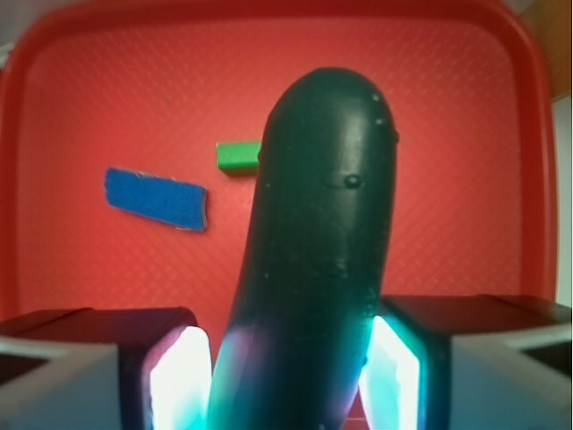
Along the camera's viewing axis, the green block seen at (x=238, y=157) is 19.1 cm out.
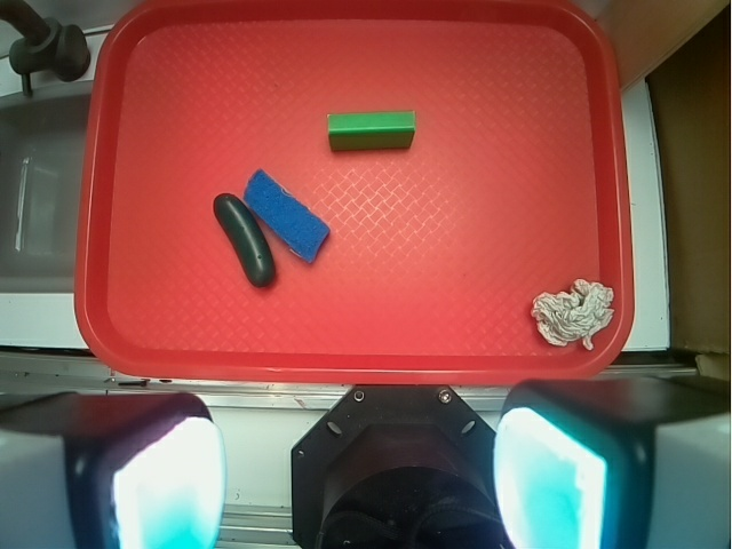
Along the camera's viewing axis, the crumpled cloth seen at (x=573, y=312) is 25.2 cm out.
